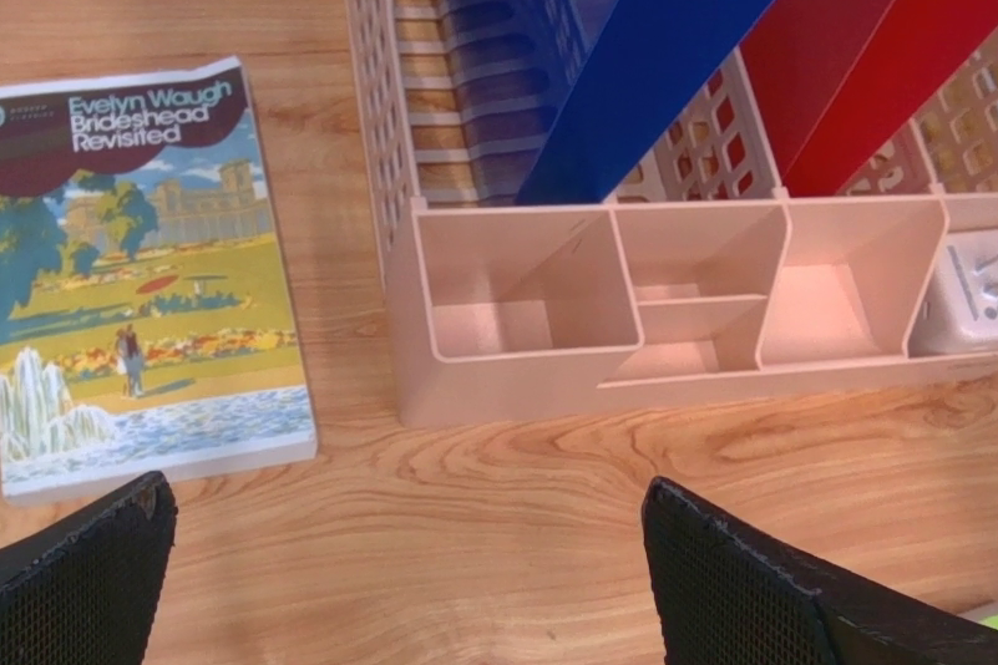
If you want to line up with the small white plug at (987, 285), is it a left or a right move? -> right
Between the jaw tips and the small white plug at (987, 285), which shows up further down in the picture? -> the jaw tips
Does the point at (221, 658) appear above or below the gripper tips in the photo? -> below
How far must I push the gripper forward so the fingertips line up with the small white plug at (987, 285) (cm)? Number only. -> 20.4
